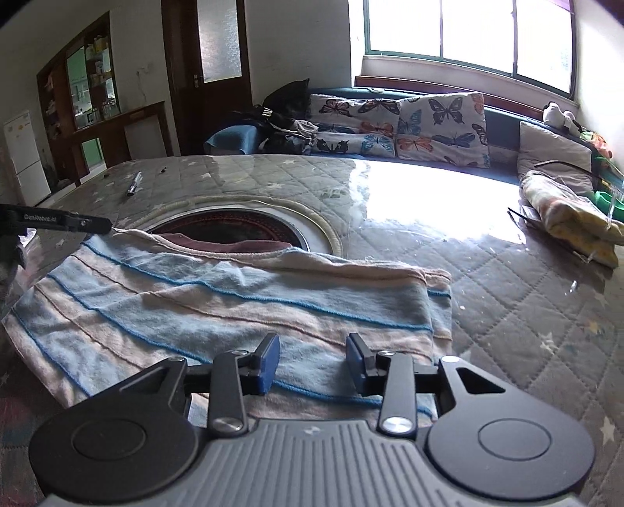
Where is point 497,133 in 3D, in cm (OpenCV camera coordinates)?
(117.6, -85.9, 140.1)

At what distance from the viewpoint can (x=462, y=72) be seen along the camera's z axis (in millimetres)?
1768

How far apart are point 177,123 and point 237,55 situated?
2.793 ft

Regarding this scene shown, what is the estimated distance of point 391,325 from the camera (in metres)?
0.176

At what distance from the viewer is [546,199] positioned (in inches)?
10.88

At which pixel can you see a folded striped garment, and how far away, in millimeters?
[234, 304], 208 millimeters

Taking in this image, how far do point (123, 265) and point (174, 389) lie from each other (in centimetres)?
25.0

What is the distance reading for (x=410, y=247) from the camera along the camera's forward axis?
0.270 metres

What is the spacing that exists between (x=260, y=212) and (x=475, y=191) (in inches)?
12.46

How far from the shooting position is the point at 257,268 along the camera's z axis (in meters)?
0.245

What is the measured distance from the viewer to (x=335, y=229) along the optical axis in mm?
301

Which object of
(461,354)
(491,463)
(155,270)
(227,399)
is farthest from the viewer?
(155,270)

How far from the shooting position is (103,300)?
215 mm

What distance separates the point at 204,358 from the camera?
0.169 m

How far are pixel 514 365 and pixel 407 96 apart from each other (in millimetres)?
1851

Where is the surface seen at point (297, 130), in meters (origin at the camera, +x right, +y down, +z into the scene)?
(-0.077, -0.761, 1.461)

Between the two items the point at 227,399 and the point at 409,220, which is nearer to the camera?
the point at 227,399

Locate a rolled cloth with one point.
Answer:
[569, 218]

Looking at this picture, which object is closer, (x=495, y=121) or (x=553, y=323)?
(x=553, y=323)
